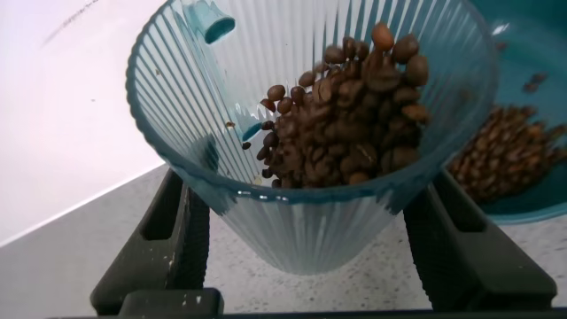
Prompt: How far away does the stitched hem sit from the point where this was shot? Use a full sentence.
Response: I don't see any stitched hem in this image.

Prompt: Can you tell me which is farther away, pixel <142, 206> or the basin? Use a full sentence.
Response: Comparing pixel <142, 206> with the basin, the object at greater depth is pixel <142, 206>.

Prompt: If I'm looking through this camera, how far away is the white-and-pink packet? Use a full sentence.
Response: This photo doesn't show any white-and-pink packet.

